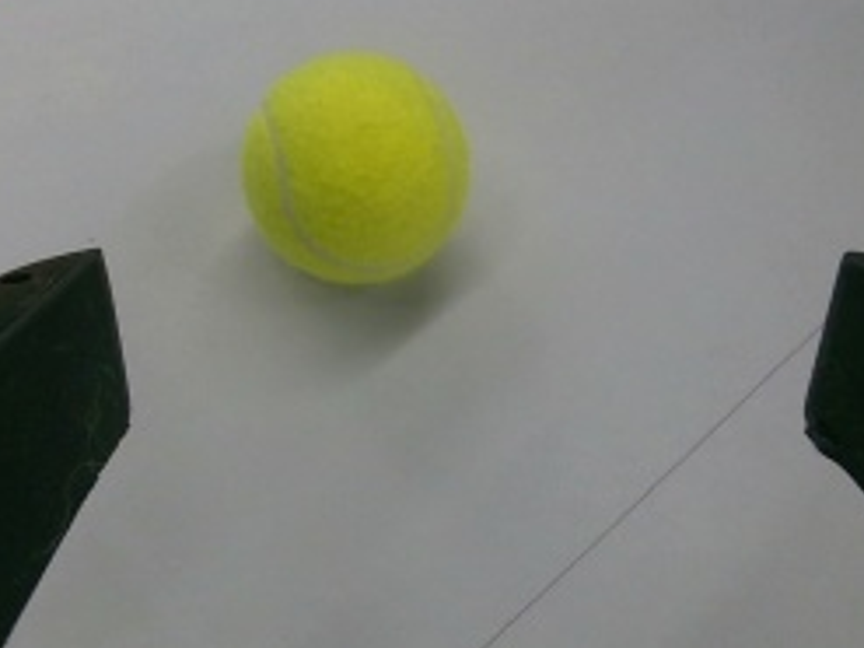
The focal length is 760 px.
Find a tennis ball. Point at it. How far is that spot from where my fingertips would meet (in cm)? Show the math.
Where the fingertips would meet: pixel (452, 317), depth ≈ 10.8 cm
Tennis ball: pixel (355, 138), depth ≈ 19.4 cm
Ahead = object depth − fingertip depth = 19.4 − 10.8 = 8.6 cm
Right of the fingertips ≈ -2.1 cm
Down from the fingertips ≈ -5.0 cm
Straight-line distance = √(ahead² + right² + down²) = √(8.6² + (-2.1)² + (-5.0)²) = 10.2 cm
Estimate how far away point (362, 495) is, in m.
0.215
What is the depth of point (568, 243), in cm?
25.9
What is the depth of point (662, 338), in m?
0.245
